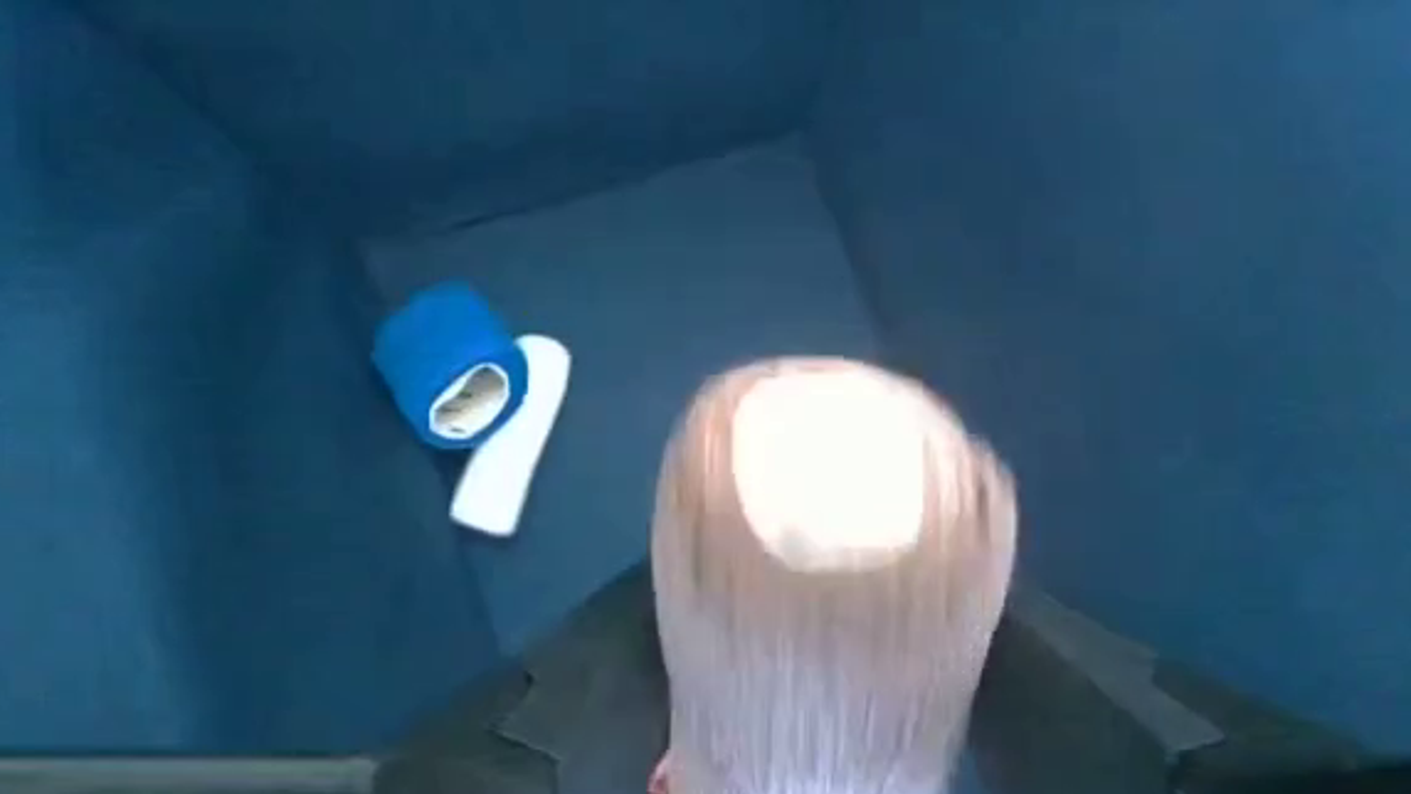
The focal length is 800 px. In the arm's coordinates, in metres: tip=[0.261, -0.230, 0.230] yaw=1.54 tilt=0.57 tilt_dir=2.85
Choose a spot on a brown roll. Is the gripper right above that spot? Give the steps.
Brown roll: at (830, 494)
Going straight down, the gripper lands at: (807, 584)
Offset right in the picture ≈ -0.006 m (measured in the arm's xy plane; from this camera angle, the point appears right of the landing spot)
Offset up in the picture ≈ 0.008 m
Picture right, in the arm's axes = (cos(yaw), sin(yaw)) = (cos(1.54), sin(1.54)) = (0.031, 1.000)
Picture up, in the arm's axes = (-sin(yaw), cos(yaw)) = (-1.000, 0.031)
Move = offset right · picture right + offset up · picture up = -0.006 · (0.031, 1.000) + 0.008 · (-1.000, 0.031) = (-0.008, -0.006) m
Goal = tip + move = (0.261, -0.230) + (-0.008, -0.006) = (0.253, -0.236) m
Length of the move = √((-0.008)² + (-0.006)²) = 0.010 m
Lined up (within 0.02 m)? 0.010 < 0.02, so yes
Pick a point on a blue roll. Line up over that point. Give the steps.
Blue roll: at (440, 371)
Going straight down, the gripper lands at: (807, 584)
Offset right in the picture ≈ -0.084 m
Offset up in the picture ≈ 0.075 m
Picture right, in the arm's axes = (cos(yaw), sin(yaw)) = (cos(1.54), sin(1.54)) = (0.031, 1.000)
Picture up, in the arm's axes = (-sin(yaw), cos(yaw)) = (-1.000, 0.031)
Move = offset right · picture right + offset up · picture up = -0.084 · (0.031, 1.000) + 0.075 · (-1.000, 0.031) = (-0.078, -0.082) m
Goal = tip + move = (0.261, -0.230) + (-0.078, -0.082) = (0.183, -0.312) m
Length of the move = √((-0.078)² + (-0.082)²) = 0.113 m
Lined up before the move (within 0.02 m)? 0.113 ≥ 0.02, so no
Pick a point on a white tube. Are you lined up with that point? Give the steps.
White tube: at (509, 469)
Going straight down, the gripper lands at: (807, 584)
Offset right in the picture ≈ -0.062 m
Offset up in the picture ≈ 0.045 m
Picture right, in the arm's axes = (cos(yaw), sin(yaw)) = (cos(1.54), sin(1.54)) = (0.031, 1.000)
Picture up, in the arm's axes = (-sin(yaw), cos(yaw)) = (-1.000, 0.031)
Move = offset right · picture right + offset up · picture up = -0.062 · (0.031, 1.000) + 0.045 · (-1.000, 0.031) = (-0.047, -0.061) m
Goal = tip + move = (0.261, -0.230) + (-0.047, -0.061) = (0.214, -0.291) m
Length of the move = √((-0.047)² + (-0.061)²) = 0.077 m
Lined up (within 0.02 m)? 0.077 ≥ 0.02, so no
